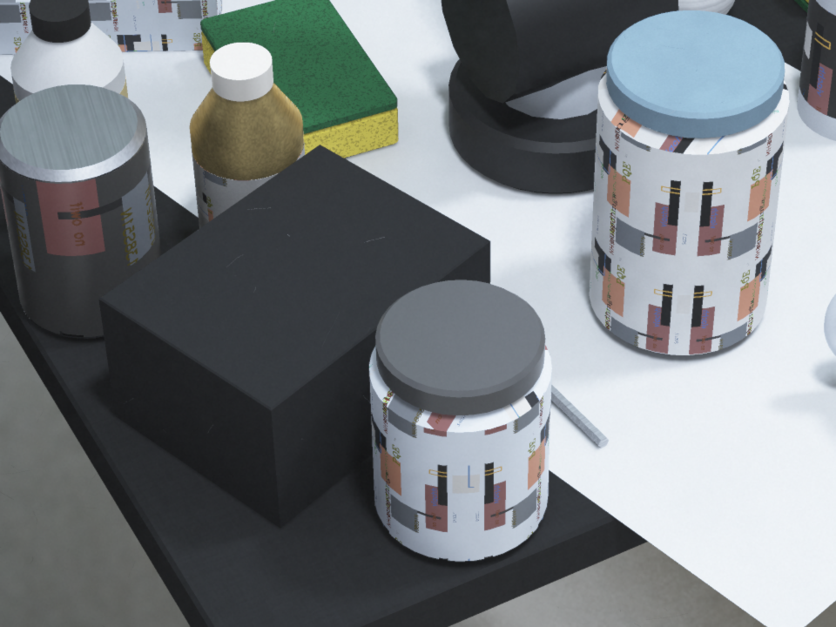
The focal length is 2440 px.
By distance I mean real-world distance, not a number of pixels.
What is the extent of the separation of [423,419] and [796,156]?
362 millimetres

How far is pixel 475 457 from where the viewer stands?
1061 mm

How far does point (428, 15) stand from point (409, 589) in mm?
437

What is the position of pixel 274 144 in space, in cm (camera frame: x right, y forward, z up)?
(-7.0, 119.0, 8.3)

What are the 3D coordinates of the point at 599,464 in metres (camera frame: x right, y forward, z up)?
(0.086, 1.157, -0.072)

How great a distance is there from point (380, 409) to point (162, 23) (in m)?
0.399

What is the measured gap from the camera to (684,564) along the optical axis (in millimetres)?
1111

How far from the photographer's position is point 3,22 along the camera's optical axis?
1384mm

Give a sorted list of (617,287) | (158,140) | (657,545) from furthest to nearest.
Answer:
(158,140)
(617,287)
(657,545)

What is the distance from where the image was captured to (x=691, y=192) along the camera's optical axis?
113.1cm

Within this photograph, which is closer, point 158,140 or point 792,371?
point 792,371

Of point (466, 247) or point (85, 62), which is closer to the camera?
point (466, 247)

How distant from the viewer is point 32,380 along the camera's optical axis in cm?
226.5

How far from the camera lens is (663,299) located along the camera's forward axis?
1.179 metres

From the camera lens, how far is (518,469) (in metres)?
1.078

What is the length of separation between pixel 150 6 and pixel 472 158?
213 millimetres

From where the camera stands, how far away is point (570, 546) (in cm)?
113.0
